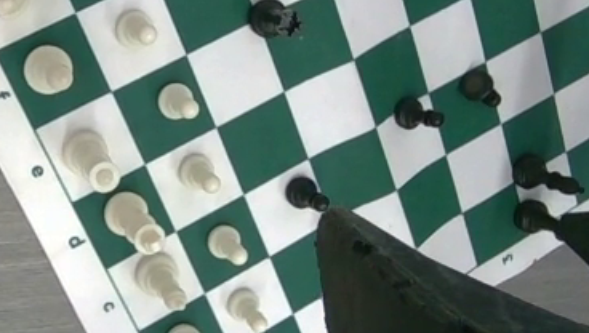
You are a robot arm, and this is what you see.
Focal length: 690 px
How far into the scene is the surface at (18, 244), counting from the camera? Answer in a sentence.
Its depth is about 28.7 cm.
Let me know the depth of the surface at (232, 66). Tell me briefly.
31.2 cm or so.
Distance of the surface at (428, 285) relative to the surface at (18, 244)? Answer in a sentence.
It comes to 23.2 cm.
